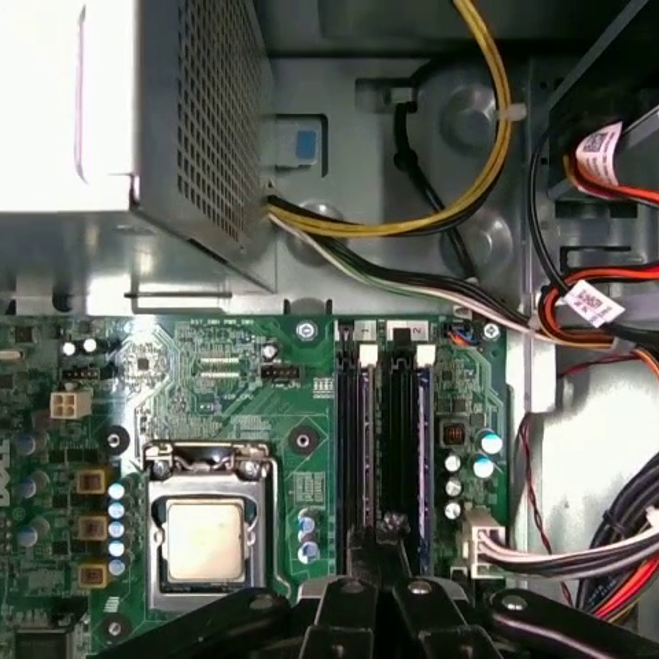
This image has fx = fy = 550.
Measured horizontally, which side edge of the photo is a shorter distance from the square silver processor socket: left or right?
left
After spinning the image a full circle, would the green motherboard located at [55, 431] lie left or right of centre?
left
To tow the square silver processor socket toward the nearer side edge of the picture, do you pull it right?
no
